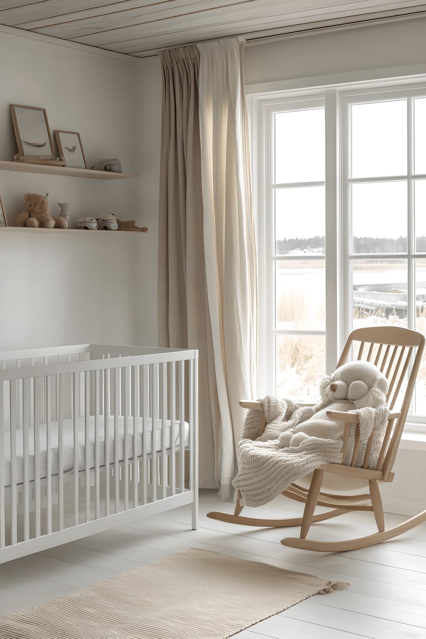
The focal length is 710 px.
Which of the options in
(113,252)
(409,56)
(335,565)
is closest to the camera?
(335,565)

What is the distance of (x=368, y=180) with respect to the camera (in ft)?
11.8

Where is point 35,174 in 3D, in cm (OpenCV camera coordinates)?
(-89, -73, 360)

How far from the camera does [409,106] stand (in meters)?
3.49

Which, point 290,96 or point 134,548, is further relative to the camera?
point 290,96

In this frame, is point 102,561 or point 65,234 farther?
point 65,234

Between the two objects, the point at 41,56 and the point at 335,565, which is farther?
the point at 41,56

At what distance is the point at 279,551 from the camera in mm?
2916

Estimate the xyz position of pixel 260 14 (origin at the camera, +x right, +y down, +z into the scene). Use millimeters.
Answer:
(221, -1419, 3309)

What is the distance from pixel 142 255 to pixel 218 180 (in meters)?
0.74

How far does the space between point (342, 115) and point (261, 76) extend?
0.48m

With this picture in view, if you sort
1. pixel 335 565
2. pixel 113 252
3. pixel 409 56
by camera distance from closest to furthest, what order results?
pixel 335 565 → pixel 409 56 → pixel 113 252

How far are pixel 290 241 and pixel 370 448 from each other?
134 cm

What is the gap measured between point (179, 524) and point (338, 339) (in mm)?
1223

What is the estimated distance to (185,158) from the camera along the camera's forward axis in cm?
383

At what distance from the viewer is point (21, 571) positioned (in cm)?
271

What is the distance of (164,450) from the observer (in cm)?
306

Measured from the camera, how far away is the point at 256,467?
2.91 m

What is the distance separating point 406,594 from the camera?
97.7 inches

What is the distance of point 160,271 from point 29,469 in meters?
1.60

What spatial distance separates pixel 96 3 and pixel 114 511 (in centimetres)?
222

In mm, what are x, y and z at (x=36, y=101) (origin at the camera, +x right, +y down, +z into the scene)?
(-889, -1099, 3582)

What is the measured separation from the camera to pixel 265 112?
3867 millimetres
